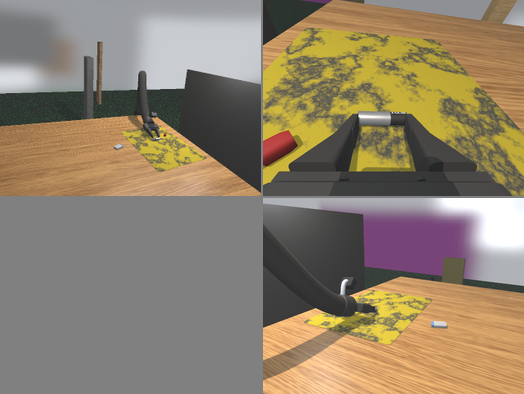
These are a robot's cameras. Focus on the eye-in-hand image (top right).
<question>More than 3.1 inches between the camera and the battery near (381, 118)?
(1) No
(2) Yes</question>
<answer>2</answer>
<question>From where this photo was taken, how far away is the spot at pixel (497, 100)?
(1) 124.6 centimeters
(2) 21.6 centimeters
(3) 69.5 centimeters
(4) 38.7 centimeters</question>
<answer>2</answer>
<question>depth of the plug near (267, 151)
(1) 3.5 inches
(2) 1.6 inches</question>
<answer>1</answer>
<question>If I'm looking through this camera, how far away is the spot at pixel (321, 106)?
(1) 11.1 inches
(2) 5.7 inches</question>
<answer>2</answer>
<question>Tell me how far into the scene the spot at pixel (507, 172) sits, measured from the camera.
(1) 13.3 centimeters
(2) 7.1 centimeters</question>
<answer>1</answer>
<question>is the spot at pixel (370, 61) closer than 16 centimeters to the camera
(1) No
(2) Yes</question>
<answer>1</answer>
